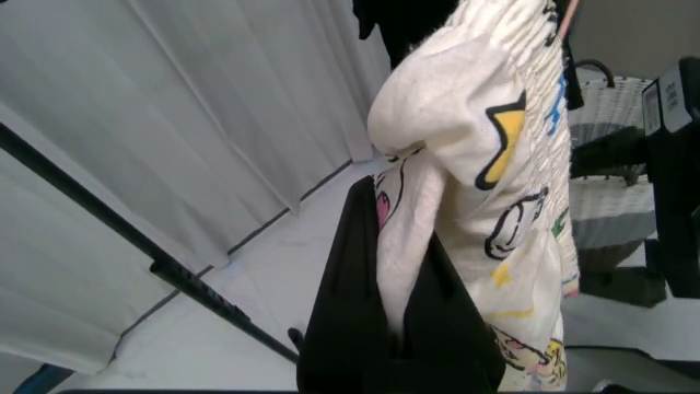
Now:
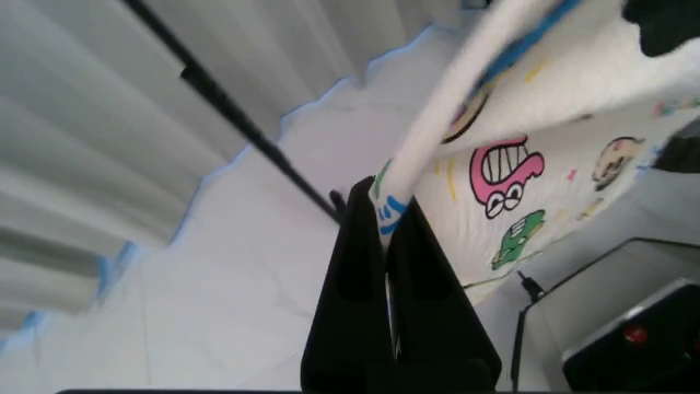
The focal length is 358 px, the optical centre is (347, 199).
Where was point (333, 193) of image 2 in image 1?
[291, 331]
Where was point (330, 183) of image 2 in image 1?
[288, 320]
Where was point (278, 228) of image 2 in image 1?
[237, 376]
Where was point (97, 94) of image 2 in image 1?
[43, 263]
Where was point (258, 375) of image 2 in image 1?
out of view
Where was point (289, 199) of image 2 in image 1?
[246, 343]
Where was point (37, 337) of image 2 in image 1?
out of view
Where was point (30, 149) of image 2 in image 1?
out of view
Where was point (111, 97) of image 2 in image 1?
[57, 264]
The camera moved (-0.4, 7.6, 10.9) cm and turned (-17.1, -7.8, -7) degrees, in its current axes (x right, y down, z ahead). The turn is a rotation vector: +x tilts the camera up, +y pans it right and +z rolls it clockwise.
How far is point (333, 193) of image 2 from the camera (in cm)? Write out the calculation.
Match in image 1: (291, 331)
Lens distortion: small
Without the rotation = (291, 331) rotated by (17.1, 7.8, 7) degrees = (334, 214)
Disparity in y = 214 − 193 = 21 px
Pixels from centre = 214 − 199 = 15 px
Depth = (focal length × move down − pixels from centre × move ahead) / disparity = (358 × 7.6 − 15 × 10.9) / 21 = (2720.8 − 163.5) / 21 = 2557.3 / 21 = 121.8 cm
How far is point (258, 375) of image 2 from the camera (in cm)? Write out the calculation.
Match in image 1: out of view, so can't triangulate
Estimated depth ≈ 106.3 cm
